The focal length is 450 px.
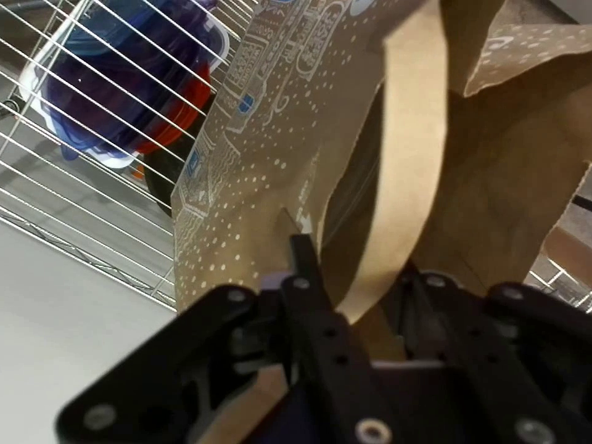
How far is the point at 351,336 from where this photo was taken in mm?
98

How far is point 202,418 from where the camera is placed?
101 millimetres

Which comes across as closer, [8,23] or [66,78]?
[66,78]

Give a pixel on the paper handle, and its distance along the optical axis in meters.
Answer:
(412, 135), 0.129 meters

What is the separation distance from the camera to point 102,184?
42.19 inches

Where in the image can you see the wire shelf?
(52, 184)

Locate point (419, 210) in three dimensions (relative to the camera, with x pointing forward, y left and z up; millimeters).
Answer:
(137, -36, 3)

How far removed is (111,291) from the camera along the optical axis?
0.740 metres

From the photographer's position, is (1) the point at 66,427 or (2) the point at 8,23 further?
(2) the point at 8,23

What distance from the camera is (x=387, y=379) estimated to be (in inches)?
3.70

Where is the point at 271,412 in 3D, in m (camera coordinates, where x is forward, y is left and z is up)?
(0.085, 0.005, -0.036)

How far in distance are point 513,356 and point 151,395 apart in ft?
0.236

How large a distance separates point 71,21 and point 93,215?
422mm

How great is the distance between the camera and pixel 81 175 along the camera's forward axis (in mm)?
1040

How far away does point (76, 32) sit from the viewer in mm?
617

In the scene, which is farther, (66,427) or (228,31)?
(228,31)

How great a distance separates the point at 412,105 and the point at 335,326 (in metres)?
0.065

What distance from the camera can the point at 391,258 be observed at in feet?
0.472
